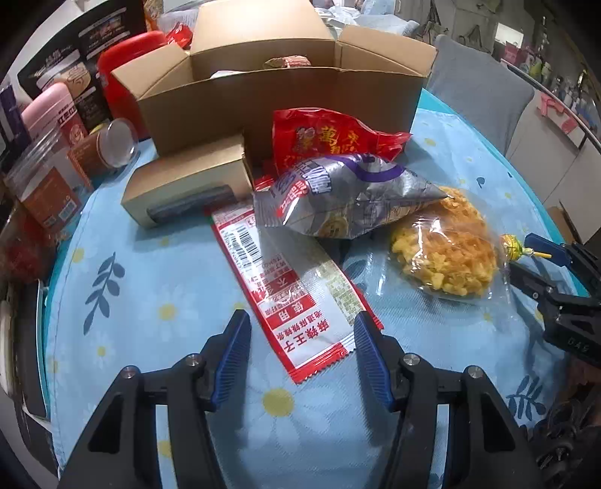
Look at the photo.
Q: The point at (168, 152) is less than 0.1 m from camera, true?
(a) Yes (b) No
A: (b)
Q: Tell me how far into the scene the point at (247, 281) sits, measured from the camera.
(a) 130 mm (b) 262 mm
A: (a)
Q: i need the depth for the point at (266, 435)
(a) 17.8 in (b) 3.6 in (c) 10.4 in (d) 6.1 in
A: (b)
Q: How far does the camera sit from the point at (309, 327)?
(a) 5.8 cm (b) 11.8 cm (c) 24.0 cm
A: (b)
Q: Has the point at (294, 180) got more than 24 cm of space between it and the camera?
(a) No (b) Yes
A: (a)
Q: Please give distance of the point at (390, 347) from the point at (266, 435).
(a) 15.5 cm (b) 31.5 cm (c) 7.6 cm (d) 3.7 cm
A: (c)
